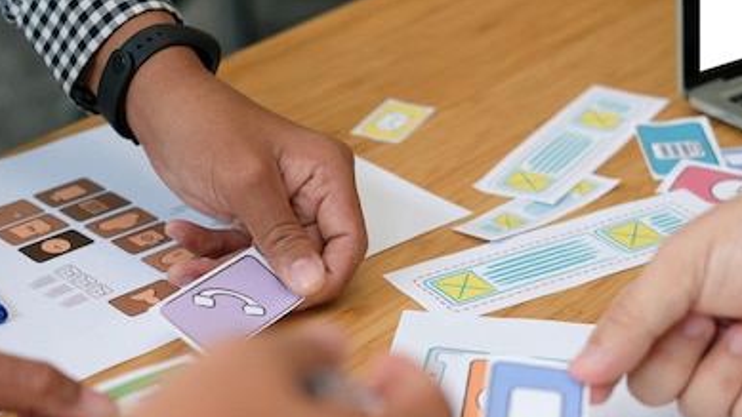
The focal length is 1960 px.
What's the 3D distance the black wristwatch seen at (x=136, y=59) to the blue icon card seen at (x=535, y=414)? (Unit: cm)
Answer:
33.2 centimetres
